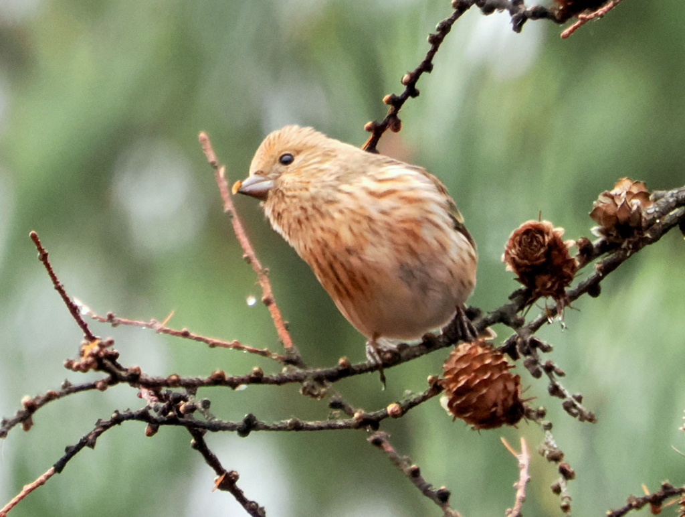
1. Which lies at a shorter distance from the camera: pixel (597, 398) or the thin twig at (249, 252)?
The thin twig at (249, 252) is in front.
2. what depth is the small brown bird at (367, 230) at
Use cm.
That's 41 cm.
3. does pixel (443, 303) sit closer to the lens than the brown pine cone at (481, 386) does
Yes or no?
No.
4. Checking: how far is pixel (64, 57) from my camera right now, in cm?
The camera is 50 cm from pixel (64, 57).
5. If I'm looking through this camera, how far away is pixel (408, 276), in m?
The depth is 0.41 m.
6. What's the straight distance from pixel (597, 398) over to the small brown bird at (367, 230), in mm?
It's about 99 mm.
